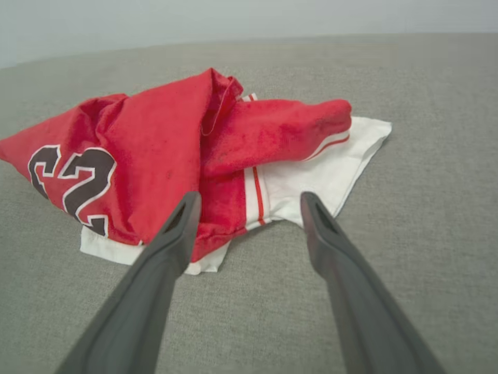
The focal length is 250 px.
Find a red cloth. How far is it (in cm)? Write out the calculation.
Location: (114, 157)
Endpoints: (52, 202), (347, 129)
Size in the image = sqrt((347 - 52)^2 + (202 - 129)^2) = 304 px
Real size ≈ 23.7 cm
Depth = focal length * real size / size in the image = 250 * 23.7 / 304 = 19.5 cm
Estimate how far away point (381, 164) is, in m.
0.216
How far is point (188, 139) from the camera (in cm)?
19.2
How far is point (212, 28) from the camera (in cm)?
54.9
